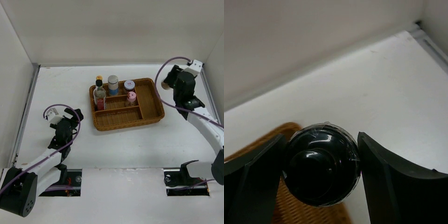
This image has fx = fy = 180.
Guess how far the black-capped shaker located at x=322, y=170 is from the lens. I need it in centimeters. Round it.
10 cm.
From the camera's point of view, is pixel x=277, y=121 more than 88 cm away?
No
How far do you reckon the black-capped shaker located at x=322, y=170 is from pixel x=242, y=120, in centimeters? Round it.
Straight line: 47 cm.
